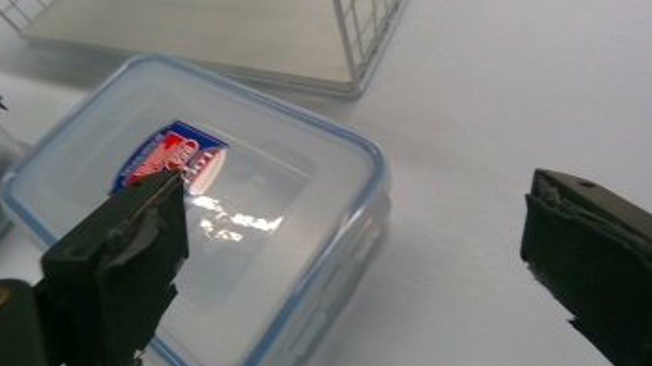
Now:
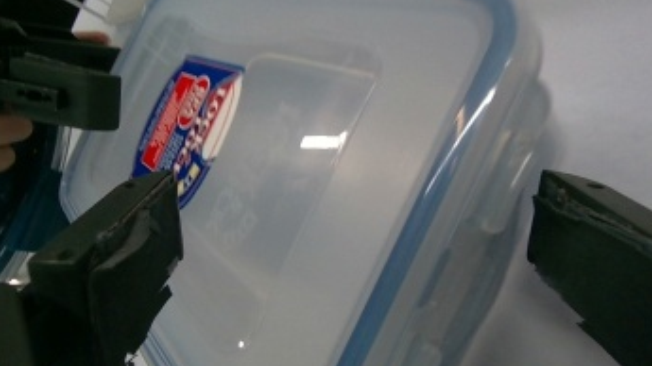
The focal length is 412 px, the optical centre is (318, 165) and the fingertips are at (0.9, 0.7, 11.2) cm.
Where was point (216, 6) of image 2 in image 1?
[203, 94]
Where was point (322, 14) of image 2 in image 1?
[285, 132]
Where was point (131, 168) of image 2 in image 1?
[110, 187]
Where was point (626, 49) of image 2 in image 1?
[426, 190]
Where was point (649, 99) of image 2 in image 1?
[431, 217]
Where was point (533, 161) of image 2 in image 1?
[378, 236]
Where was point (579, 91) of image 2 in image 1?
[402, 205]
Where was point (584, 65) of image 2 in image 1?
[407, 192]
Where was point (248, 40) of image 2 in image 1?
[229, 127]
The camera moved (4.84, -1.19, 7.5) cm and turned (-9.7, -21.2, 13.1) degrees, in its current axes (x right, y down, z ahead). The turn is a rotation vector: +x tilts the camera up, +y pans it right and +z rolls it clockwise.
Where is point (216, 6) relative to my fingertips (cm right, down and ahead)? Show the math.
In image 1: (203, 94)
Lens distortion: small
Corrected for the turn = (203, 94) rotated by (9.7, 21.2, -13.1) degrees = (335, 35)
Disparity in x = 335 - 216 = 119 px
Pixels from centre = 335 - 318 = 17 px
Depth = (focal length * move right - pixels from centre * move ahead) / disparity = (412 * 4.84 - 17 * 7.5) / 119 = (1994.08 - 127.5) / 119 = 1866.58 / 119 = 15.7 cm
Right of the camera = (x - centre x) * depth / focal length = (216 - 318) * 15.7 / 412 = -3.9 cm
Down from the camera = (y - centre y) * depth / focal length = (6 - 165) * 15.7 / 412 = -6.1 cm
From the fingertips = (right, down, depth) - fingertips = (-3.9, -6.1, 15.7) - (0.9, 0.7, 11.2) = (-4.8, -6.8, 4.5) cm
If I closed now, would that point be between the fingertips? no
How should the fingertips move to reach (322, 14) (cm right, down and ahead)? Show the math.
In image 1: (285, 132)
Lens distortion: small
Corrected for the turn = (285, 132) rotated by (9.7, 21.2, -13.1) degrees = (425, 48)
Disparity in x = 425 - 322 = 103 px
Pixels from centre = 425 - 318 = 107 px
Depth = (focal length * move right - pixels from centre * move ahead) / disparity = (412 * 4.84 - 107 * 7.5) / 103 = (1994.08 - 802.5) / 103 = 1191.58 / 103 = 11.6 cm
Right of the camera = (x - centre x) * depth / focal length = (322 - 318) * 11.6 / 412 = 0.1 cm
Down from the camera = (y - centre y) * depth / focal length = (14 - 165) * 11.6 / 412 = -4.3 cm
From the fingertips = (right, down, depth) - fingertips = (0.1, -4.3, 11.6) - (0.9, 0.7, 11.2) = (-0.8, -5.0, 0.4) cm
If I closed now, would that point be between the fingertips? no
